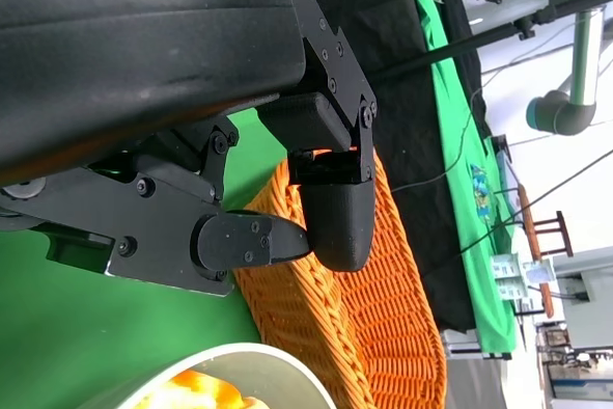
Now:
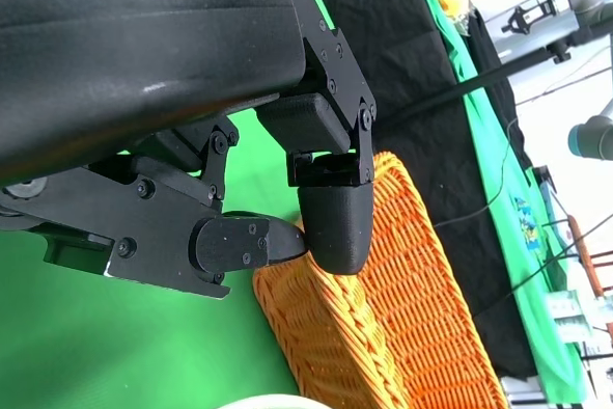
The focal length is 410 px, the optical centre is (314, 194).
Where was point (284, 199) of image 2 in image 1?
[253, 158]
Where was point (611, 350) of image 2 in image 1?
[541, 307]
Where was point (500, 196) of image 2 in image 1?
[458, 164]
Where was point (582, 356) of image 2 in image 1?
[516, 312]
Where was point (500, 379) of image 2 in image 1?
[442, 331]
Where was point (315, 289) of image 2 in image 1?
hidden
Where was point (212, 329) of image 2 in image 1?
hidden
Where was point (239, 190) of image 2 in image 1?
hidden
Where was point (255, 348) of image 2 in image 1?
[222, 300]
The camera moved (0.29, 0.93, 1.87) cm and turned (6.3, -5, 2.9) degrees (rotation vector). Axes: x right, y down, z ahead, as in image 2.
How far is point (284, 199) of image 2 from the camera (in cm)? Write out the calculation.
Same point in image 1: (253, 158)
Lens distortion: small
Without the rotation = (253, 158) rotated by (-6.3, 5, -2.9) degrees = (289, 205)
Shift in y = 205 - 199 = 6 px, too small to triangulate
Estimated depth ≈ 34.0 cm
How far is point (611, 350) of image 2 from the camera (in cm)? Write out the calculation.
Same point in image 1: (541, 307)
Lens distortion: small
Without the rotation = (541, 307) rotated by (-6.3, 5, -2.9) degrees = (607, 351)
Shift in x = 607 - 611 = -4 px, too small to triangulate
Estimated depth ≈ 87.6 cm
